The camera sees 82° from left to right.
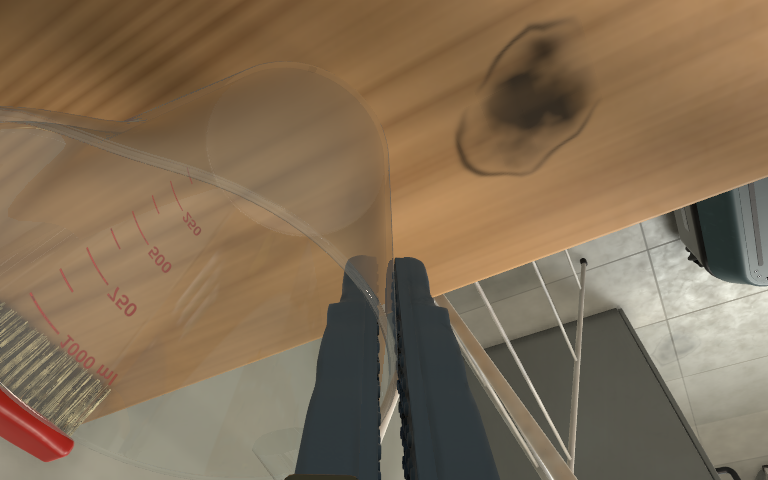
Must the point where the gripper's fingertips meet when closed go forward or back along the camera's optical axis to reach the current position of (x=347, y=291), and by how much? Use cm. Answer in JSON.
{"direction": "back", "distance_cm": 3.1}

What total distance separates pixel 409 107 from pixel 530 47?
2.74 inches

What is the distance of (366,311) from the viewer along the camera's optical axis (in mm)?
126

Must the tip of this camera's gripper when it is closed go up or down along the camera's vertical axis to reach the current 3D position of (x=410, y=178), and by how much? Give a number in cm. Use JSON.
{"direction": "up", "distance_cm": 5.2}

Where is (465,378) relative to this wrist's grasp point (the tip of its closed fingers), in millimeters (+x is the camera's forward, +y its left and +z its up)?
(-68, -18, -17)

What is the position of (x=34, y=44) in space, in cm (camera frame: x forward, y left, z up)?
(24.5, 19.4, 10.8)

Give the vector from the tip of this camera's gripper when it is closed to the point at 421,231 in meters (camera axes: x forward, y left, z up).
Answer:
(0.127, -0.025, 0.020)

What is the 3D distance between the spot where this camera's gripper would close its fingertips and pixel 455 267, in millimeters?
149

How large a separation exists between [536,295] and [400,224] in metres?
1.245

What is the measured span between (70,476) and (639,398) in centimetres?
124.1

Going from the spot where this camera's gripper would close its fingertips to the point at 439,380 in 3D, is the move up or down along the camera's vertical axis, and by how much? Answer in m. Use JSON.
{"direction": "down", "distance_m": 0.017}

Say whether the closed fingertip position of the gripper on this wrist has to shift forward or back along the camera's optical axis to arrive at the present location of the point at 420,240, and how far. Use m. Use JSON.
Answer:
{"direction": "forward", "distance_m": 0.131}

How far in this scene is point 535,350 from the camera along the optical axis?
1.454 metres

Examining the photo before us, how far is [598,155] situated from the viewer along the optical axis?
259 mm

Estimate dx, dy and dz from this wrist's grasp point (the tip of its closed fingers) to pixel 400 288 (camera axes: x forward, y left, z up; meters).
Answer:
(-0.027, -0.005, -0.001)

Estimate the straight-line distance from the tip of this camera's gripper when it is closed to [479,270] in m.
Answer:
0.156

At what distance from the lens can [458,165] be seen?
26.8cm

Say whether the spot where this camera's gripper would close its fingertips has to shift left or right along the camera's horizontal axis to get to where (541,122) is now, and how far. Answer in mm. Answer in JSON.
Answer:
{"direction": "right", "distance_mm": 89}

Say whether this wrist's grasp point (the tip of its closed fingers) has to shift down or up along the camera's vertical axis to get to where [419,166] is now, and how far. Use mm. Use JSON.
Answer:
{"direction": "up", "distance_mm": 59}

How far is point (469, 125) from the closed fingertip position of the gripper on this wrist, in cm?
12.7
